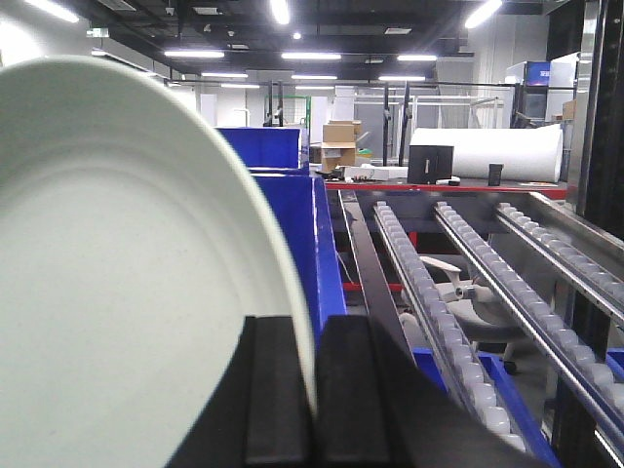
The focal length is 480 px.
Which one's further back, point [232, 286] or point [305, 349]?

point [232, 286]

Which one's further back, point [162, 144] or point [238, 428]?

point [162, 144]

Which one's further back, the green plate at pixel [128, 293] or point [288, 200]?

point [288, 200]

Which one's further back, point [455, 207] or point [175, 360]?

point [455, 207]

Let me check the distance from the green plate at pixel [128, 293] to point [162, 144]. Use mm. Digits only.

52

